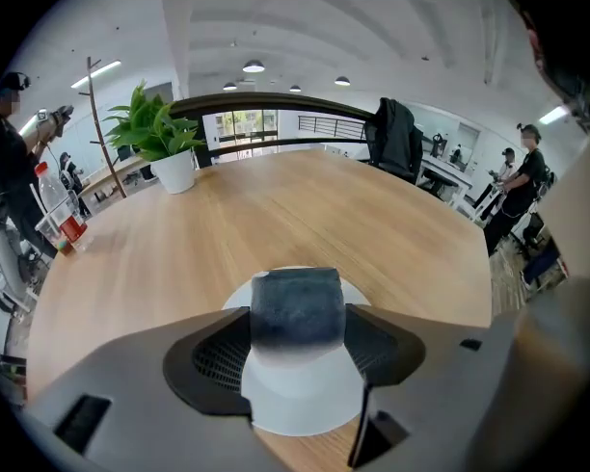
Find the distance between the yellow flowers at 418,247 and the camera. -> not in the image
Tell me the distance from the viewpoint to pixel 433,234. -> ~241 mm
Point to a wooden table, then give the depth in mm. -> 279,214, 257 mm
